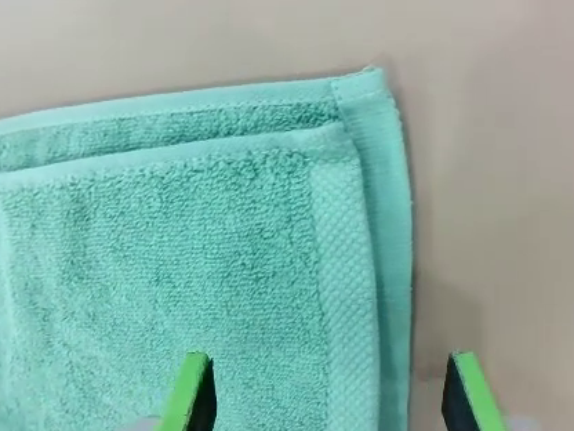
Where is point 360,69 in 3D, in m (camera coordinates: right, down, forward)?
(0.023, -0.046, 0.150)

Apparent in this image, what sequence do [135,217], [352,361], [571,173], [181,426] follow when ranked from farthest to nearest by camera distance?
[135,217], [352,361], [571,173], [181,426]

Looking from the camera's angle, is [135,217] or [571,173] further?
[135,217]

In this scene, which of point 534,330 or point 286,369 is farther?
point 286,369

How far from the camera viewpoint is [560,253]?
0.136m

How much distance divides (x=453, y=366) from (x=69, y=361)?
172mm

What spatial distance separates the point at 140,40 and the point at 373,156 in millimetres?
100

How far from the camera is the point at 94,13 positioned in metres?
0.183

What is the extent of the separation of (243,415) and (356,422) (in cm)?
4.5

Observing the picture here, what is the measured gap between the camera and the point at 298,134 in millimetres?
152

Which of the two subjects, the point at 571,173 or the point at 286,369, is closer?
the point at 571,173

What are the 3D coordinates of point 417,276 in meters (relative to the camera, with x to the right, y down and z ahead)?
(0.041, 0.019, 0.153)

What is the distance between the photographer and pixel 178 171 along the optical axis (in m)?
0.173

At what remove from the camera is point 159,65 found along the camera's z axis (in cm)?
17.5

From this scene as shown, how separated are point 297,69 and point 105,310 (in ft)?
0.407

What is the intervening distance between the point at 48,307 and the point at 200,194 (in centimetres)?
10.2

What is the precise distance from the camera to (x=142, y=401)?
19.5cm

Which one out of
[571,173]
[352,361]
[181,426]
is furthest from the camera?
[352,361]

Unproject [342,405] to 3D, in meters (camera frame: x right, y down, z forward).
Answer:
(0.018, 0.063, 0.156)

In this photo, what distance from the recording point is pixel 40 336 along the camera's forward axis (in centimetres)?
21.5

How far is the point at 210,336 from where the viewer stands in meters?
0.178

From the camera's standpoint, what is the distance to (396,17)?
0.471ft

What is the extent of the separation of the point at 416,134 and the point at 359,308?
0.057 m
